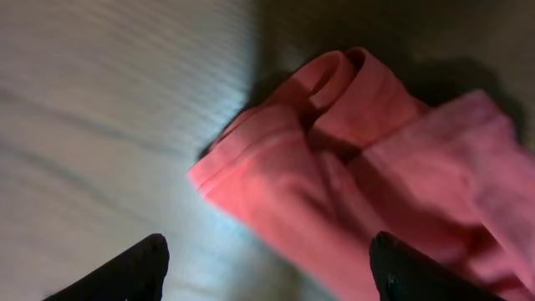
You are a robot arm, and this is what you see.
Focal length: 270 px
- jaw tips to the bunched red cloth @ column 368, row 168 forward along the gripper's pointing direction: 4 centimeters
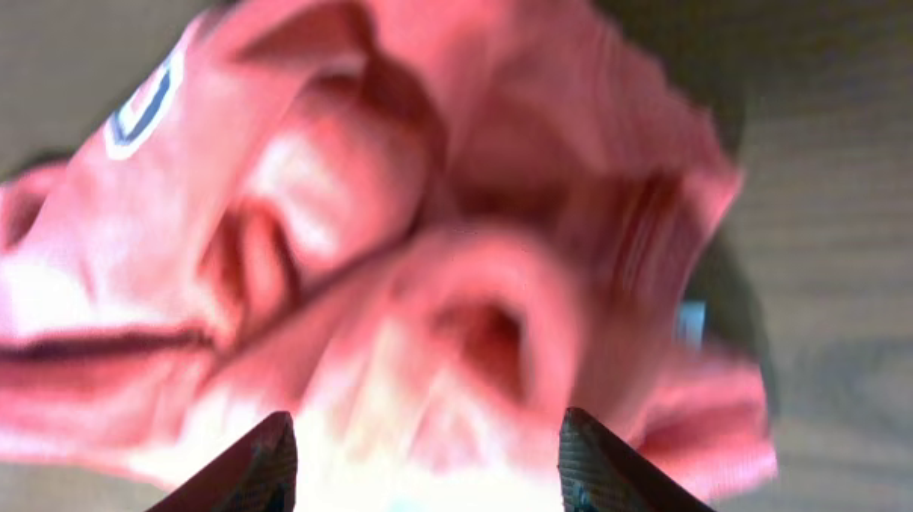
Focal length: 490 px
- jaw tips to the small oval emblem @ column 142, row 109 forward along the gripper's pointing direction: 10 centimeters
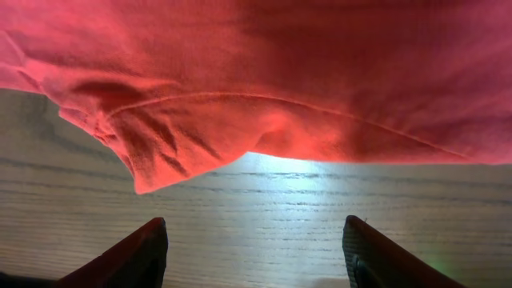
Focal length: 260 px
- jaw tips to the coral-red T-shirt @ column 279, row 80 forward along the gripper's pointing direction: 3 centimeters
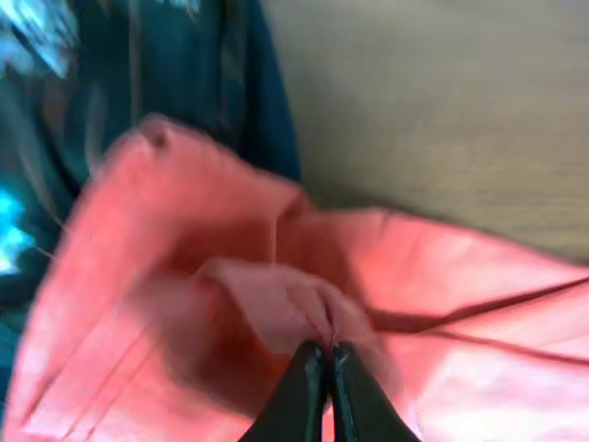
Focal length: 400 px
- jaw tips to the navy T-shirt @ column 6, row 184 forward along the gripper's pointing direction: 4 centimeters
